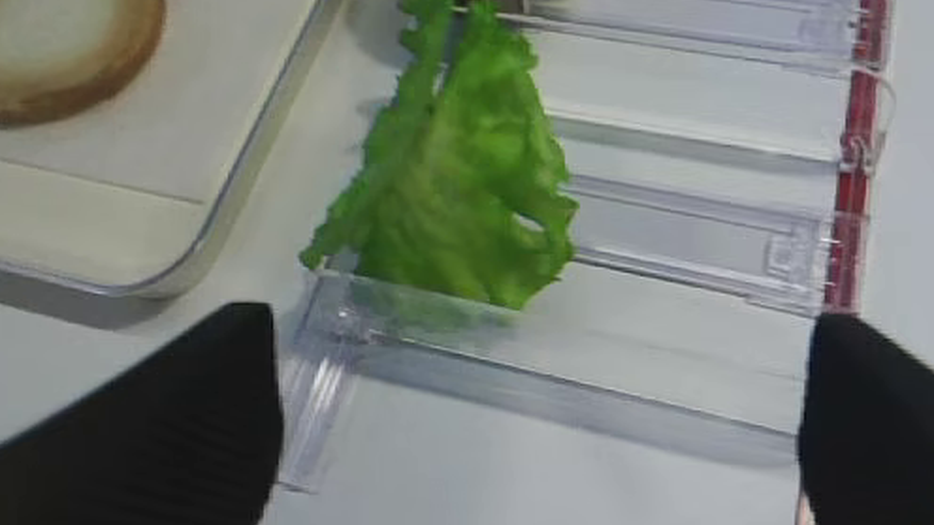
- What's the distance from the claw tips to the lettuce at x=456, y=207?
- 17.6 centimeters
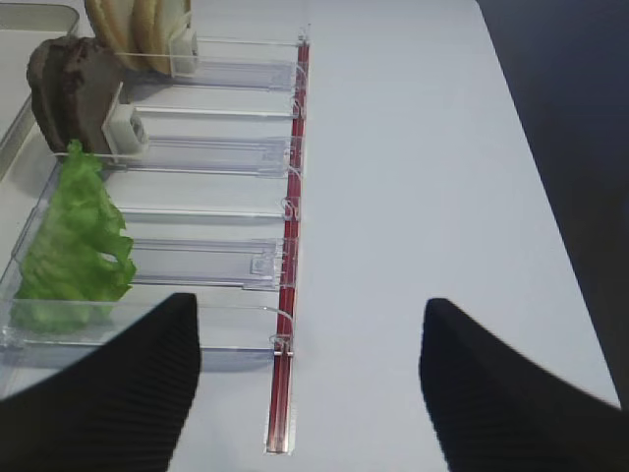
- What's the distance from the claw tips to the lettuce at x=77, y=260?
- 20.4 centimeters
